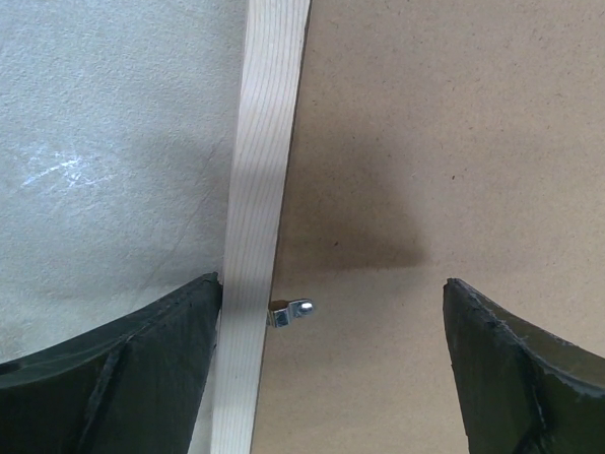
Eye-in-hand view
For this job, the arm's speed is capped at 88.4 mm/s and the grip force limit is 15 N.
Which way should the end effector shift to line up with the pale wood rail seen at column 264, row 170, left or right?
Left.

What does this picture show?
Two black gripper fingers are over a grey and brown surface, with a long pale wooden strip and a small shiny metal piece beside it.

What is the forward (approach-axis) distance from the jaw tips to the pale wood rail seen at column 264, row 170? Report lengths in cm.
2.4 centimeters.

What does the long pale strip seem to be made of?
It seems to be made of wood.

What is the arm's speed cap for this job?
88.4 mm/s

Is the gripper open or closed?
Open

